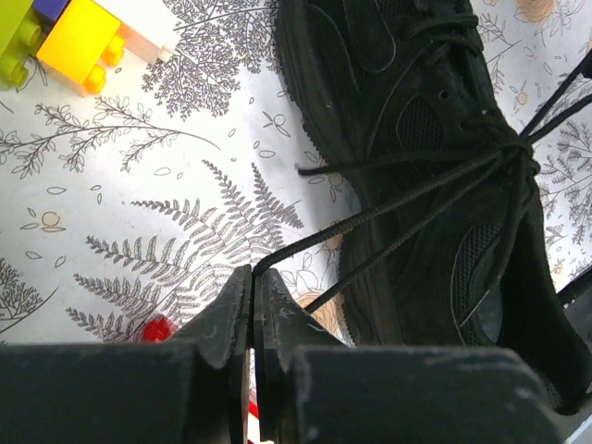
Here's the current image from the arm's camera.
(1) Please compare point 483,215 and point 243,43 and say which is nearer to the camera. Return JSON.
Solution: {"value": "point 483,215"}
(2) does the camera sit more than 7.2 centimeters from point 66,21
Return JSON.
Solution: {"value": true}
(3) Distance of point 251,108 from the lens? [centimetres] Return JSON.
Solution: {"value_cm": 22.1}
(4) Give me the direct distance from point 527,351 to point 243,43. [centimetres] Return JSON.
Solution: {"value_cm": 22.3}
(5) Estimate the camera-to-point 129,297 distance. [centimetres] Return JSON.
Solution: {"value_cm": 20.3}
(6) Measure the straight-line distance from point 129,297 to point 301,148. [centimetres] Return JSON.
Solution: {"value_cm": 12.8}
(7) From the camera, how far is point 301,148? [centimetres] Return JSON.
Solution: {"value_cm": 23.7}
